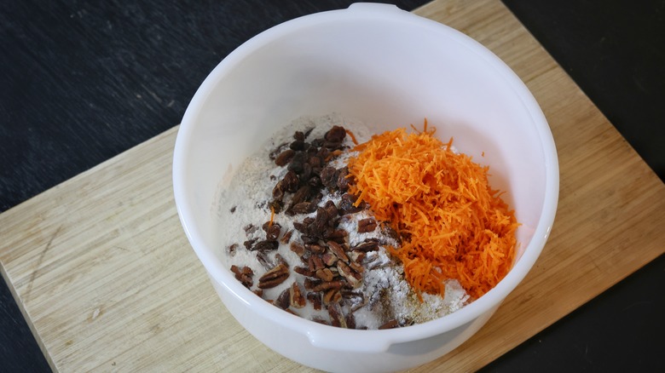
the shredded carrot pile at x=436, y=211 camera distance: 74.7 cm
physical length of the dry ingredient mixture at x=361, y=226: 17.7 cm
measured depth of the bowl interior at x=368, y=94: 82.6 cm
